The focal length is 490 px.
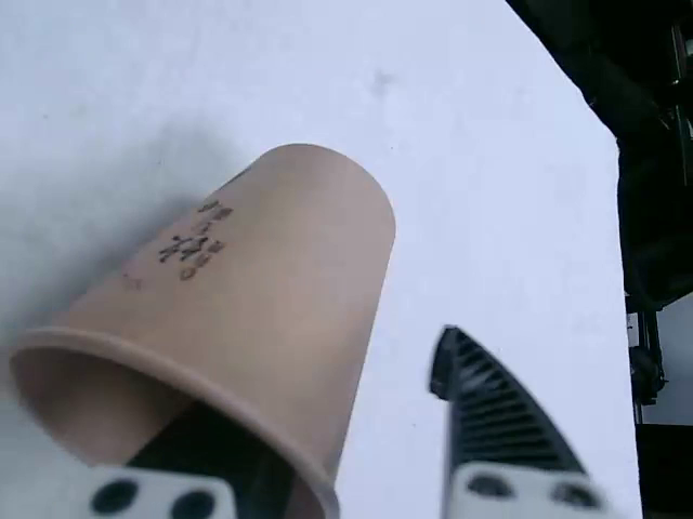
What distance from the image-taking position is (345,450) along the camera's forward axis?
18.2 centimetres

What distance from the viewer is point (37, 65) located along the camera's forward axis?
0.133 m

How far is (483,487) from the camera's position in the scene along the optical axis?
0.078 meters

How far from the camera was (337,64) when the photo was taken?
8.52 inches

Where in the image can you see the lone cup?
(250, 314)

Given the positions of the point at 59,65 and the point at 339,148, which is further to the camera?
the point at 339,148

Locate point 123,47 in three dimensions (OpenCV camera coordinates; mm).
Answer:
(-71, -65, 150)

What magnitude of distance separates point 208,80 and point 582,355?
0.296m

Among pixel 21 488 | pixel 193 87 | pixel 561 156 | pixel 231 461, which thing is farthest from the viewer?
pixel 561 156

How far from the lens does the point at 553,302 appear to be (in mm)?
322

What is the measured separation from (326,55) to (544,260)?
0.197 metres

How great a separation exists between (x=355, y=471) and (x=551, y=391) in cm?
16.6

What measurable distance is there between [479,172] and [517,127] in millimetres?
70

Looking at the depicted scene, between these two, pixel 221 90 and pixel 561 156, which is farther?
pixel 561 156

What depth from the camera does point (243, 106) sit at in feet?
0.582

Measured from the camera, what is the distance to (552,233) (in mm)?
340

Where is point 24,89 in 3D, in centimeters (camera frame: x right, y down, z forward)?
(-8.8, -4.6, 13.0)

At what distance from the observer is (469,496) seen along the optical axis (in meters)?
0.076
